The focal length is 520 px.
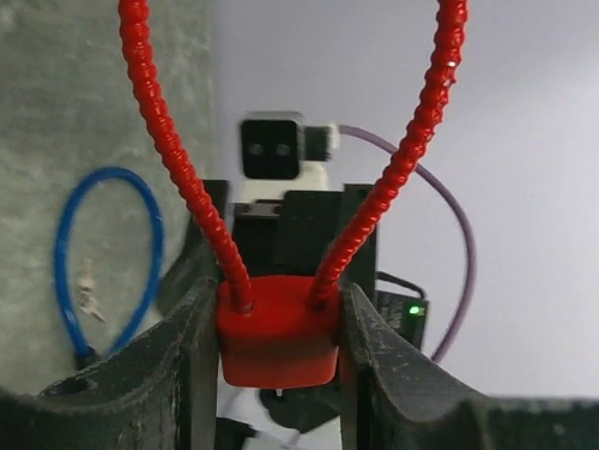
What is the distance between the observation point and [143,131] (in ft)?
2.14

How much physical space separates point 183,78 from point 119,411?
28.80 inches

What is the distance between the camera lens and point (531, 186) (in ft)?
2.38

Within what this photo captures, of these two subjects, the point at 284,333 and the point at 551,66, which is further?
the point at 551,66

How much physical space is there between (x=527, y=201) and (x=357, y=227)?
2.228 ft

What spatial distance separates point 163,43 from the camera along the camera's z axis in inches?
27.31

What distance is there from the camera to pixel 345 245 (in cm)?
12.9

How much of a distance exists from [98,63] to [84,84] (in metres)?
0.04

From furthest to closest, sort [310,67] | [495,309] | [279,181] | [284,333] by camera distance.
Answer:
[310,67] > [495,309] > [279,181] > [284,333]

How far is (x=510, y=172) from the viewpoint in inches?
28.86

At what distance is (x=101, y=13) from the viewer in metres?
0.58

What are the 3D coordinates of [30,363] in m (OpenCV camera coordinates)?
(-0.254, 0.130, 0.489)

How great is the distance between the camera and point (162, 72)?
69.0 centimetres

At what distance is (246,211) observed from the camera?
1.078ft

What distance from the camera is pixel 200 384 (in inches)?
4.09

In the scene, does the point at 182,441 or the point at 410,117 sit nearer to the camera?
the point at 182,441

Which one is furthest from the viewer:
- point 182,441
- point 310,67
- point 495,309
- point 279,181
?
point 310,67

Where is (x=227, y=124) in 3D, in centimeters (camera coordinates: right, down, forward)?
(-12.1, -16.8, 87.1)

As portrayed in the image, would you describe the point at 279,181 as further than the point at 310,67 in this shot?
No

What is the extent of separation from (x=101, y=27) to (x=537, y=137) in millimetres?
579

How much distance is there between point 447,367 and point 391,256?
0.628 feet

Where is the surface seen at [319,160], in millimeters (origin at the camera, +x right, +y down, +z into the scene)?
(13, -43, 348)

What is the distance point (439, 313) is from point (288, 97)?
0.41m
